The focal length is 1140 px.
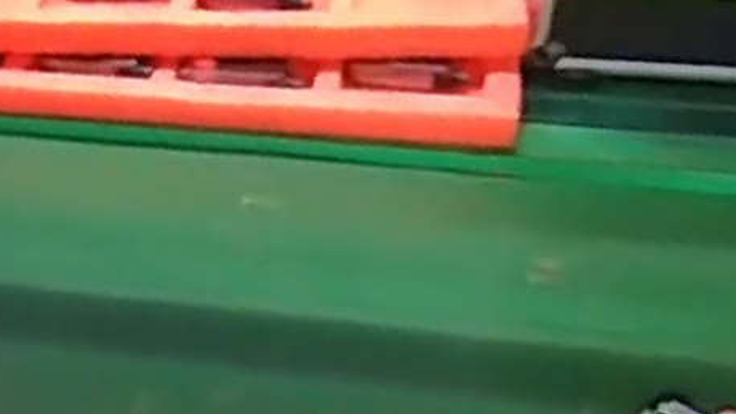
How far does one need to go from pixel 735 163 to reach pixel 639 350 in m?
0.18

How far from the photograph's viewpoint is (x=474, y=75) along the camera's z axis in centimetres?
75.3

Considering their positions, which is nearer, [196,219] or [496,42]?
[196,219]

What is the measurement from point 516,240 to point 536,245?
0.01 metres

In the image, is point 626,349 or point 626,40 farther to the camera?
point 626,40

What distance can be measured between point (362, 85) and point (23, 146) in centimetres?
23.2

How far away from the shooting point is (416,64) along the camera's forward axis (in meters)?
0.76

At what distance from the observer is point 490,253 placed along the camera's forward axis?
25.77 inches

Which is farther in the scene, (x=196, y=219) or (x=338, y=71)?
(x=338, y=71)

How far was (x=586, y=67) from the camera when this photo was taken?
2.586 ft

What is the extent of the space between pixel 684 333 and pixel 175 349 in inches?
10.52

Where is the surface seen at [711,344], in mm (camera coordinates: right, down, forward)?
(176, 72, 622)

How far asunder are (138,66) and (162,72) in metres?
0.02

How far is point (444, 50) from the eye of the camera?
758 millimetres

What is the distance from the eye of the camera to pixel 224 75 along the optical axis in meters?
0.75

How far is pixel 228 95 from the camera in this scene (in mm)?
751

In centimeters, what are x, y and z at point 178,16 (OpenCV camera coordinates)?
(-12.5, -12.6, 75.0)

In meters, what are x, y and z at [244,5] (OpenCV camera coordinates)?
(-0.084, -0.136, 0.771)

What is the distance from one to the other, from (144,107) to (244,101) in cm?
6.7

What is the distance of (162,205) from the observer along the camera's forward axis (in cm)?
68.7

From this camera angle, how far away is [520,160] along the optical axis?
0.72 metres
